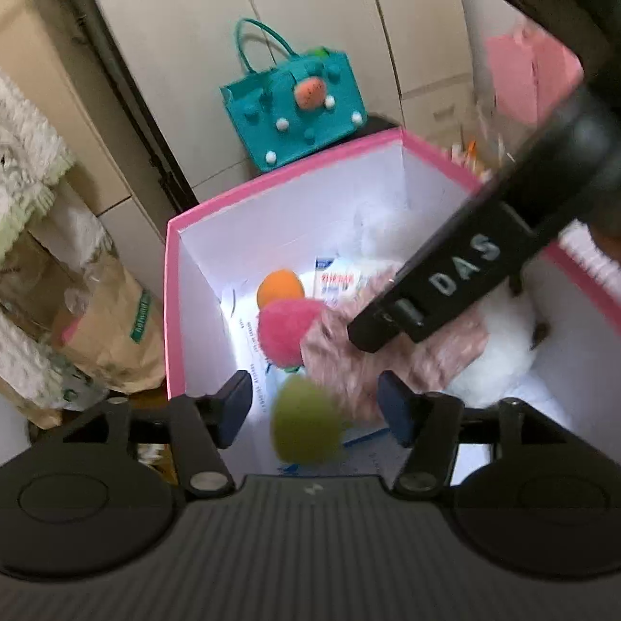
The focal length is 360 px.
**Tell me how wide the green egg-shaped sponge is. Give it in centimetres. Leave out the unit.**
4.0

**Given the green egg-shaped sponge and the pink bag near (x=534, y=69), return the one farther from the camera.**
pink bag

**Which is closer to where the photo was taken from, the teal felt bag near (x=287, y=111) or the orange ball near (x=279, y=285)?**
orange ball

